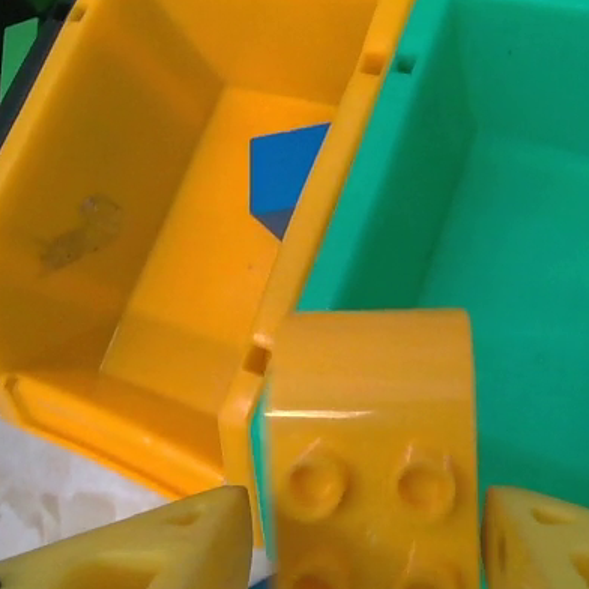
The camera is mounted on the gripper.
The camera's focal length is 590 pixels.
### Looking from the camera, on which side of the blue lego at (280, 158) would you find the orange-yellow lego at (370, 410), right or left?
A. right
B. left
A

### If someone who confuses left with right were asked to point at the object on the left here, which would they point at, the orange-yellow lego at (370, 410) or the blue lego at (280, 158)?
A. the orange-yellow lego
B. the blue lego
A

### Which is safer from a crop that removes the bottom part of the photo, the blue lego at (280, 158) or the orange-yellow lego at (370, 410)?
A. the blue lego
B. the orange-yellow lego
A

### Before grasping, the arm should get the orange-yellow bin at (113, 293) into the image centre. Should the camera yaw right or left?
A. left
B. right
A

